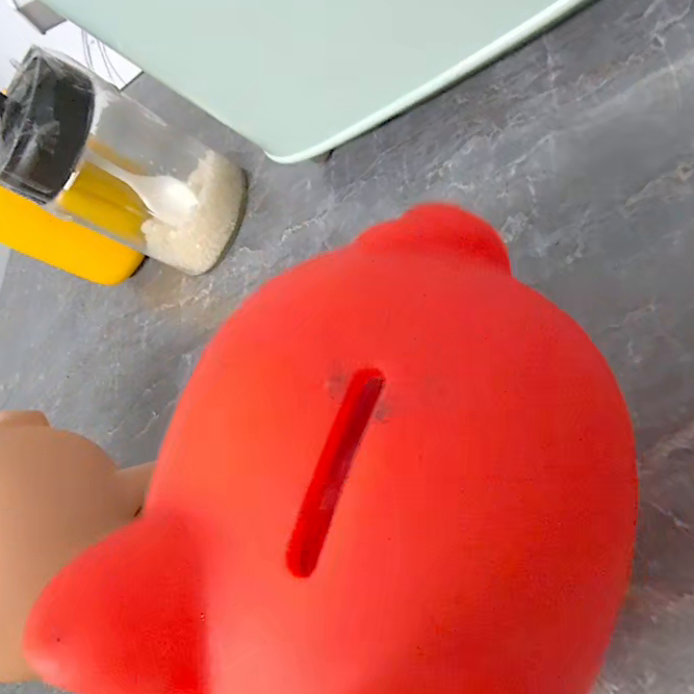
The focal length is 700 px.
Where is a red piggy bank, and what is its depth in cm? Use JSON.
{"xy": [353, 600], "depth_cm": 9.9}
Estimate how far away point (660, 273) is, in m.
0.195
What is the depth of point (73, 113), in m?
0.318
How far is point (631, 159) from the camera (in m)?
0.211
